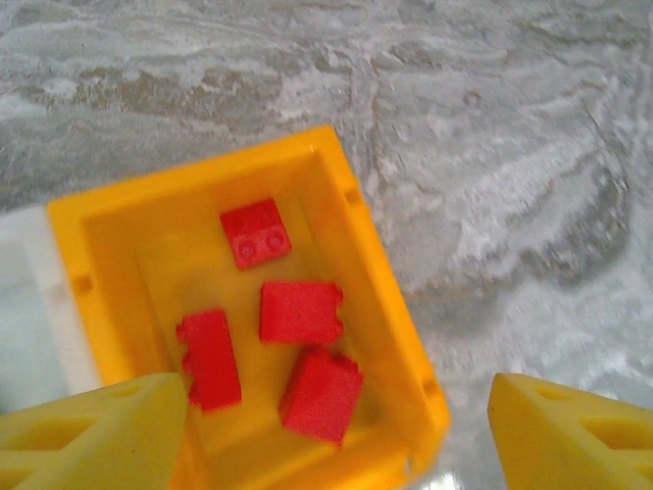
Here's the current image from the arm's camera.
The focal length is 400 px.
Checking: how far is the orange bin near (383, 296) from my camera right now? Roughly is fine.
About 17 cm
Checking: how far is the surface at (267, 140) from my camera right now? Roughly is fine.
About 25 cm
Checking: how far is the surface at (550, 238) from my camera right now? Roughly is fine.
About 29 cm
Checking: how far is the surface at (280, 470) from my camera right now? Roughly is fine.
About 22 cm
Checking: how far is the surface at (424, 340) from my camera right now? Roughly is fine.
About 25 cm
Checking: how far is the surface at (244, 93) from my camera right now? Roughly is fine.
About 25 cm
